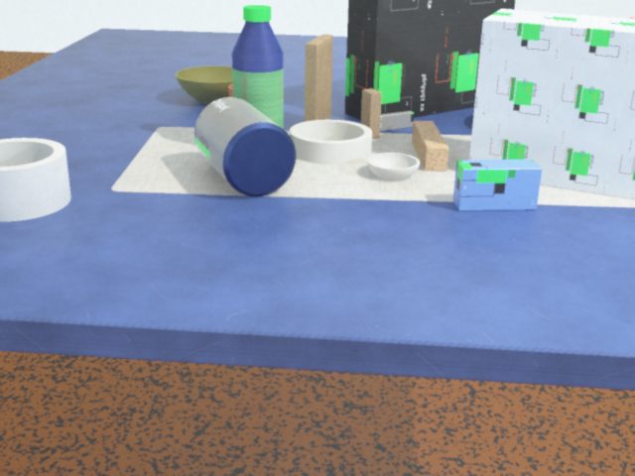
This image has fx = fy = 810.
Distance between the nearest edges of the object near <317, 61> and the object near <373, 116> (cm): 5
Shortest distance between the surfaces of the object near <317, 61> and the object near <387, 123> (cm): 6
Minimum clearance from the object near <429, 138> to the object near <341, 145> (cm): 5
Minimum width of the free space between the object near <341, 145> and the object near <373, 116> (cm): 2
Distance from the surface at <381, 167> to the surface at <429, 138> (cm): 9
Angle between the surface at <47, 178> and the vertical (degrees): 0
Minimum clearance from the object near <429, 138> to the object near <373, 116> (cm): 4
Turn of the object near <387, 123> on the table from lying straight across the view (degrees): 26
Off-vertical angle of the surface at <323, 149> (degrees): 0
